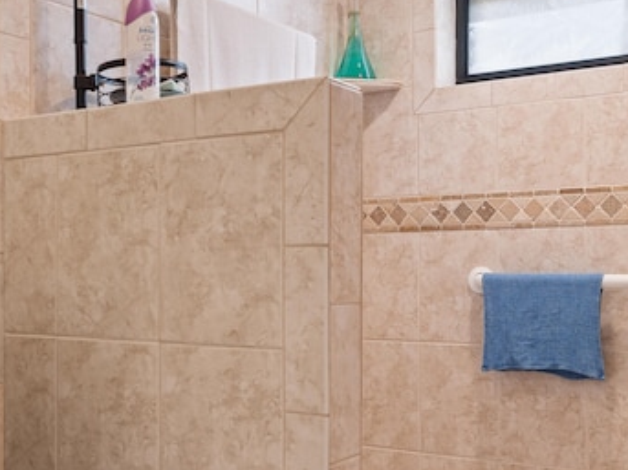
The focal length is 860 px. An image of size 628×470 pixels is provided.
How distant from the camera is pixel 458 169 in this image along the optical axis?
2.41 m

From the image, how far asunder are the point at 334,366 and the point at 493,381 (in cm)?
117

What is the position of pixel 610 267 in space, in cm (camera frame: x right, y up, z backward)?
(75, -8, -217)

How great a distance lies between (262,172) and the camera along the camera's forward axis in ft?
4.32

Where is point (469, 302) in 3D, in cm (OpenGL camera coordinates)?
(43, -19, -235)

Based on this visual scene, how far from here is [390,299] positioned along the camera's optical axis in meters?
2.49

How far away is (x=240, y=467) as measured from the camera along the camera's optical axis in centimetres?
133

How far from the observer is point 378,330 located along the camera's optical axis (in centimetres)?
251

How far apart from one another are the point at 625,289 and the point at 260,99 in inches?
48.3

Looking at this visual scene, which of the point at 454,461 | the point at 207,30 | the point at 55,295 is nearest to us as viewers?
the point at 55,295

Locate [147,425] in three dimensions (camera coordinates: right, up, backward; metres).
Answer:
(-0.28, -0.32, -1.44)

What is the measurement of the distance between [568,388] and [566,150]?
62 cm

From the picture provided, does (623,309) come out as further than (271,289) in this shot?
Yes

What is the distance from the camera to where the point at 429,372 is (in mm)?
2406

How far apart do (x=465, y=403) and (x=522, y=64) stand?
986 mm

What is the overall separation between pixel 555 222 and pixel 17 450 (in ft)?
4.67

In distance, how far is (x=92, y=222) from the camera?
5.01 ft

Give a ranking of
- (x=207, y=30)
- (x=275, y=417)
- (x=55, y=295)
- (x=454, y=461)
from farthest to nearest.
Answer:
1. (x=454, y=461)
2. (x=207, y=30)
3. (x=55, y=295)
4. (x=275, y=417)

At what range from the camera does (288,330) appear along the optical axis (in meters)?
1.28

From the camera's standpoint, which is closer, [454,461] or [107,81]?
[107,81]

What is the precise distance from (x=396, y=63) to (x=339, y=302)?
1.44 m

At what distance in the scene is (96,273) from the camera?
5.00 ft
